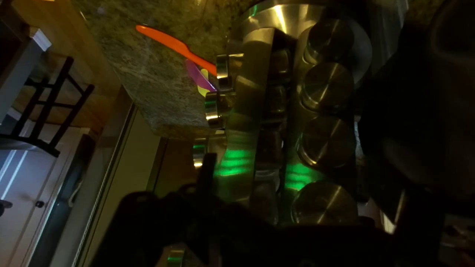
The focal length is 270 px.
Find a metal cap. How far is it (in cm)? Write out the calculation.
Pixel: (327, 88)
Edge pixels: (302, 86), (353, 86)
Span in pixels = 353 - 302 = 51 px
Real span ≈ 4.6 cm
Distance = focal length · real span / span in pixels = 270 · 4.6 / 51 = 24.4 cm
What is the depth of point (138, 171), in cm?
73.1
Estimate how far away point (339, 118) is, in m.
0.244
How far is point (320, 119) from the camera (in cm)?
23.3
